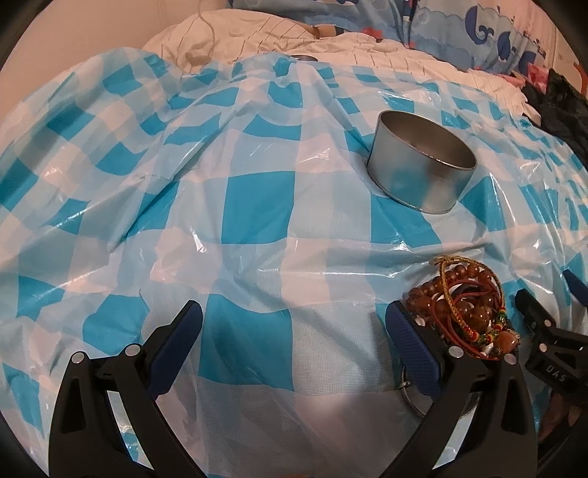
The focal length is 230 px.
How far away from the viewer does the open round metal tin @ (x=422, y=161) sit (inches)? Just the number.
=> 5.4
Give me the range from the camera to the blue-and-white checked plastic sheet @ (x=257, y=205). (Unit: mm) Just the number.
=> 169
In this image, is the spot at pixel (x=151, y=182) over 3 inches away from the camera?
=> yes
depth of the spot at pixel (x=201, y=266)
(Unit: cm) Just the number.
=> 14.9
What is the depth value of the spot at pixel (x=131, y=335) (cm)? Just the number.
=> 10.5
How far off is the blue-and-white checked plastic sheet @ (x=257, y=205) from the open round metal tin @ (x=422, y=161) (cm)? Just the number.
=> 12.8
